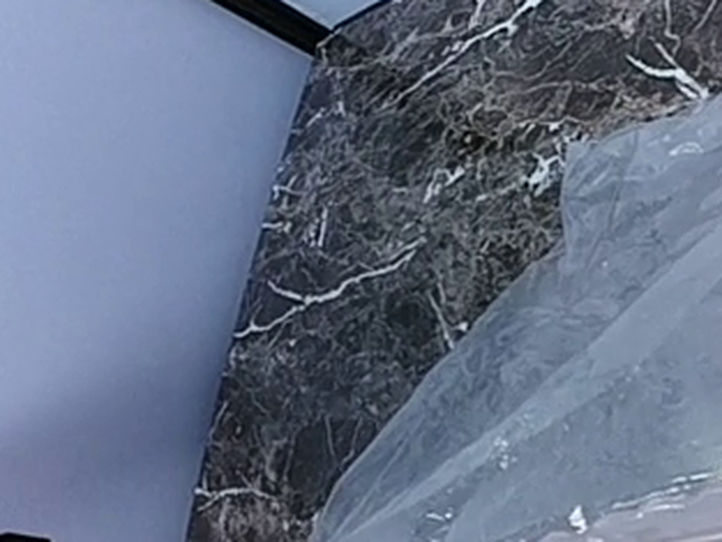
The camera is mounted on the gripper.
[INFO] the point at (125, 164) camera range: 80.1 cm
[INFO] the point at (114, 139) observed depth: 79.5 cm
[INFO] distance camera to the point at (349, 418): 58.4 cm
